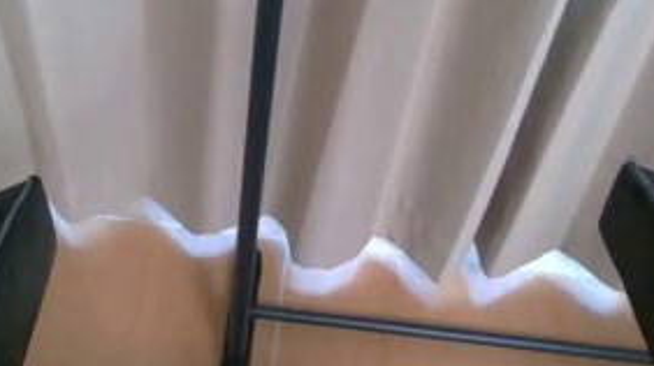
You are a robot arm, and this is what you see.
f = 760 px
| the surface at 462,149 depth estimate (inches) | 38.8 |
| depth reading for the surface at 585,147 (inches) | 39.3 |
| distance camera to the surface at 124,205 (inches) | 45.1 |
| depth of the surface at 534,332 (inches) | 44.0 |
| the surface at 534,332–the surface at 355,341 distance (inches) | 10.6 |
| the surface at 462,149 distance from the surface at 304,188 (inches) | 8.4 |
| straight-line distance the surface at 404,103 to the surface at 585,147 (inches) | 9.4 |
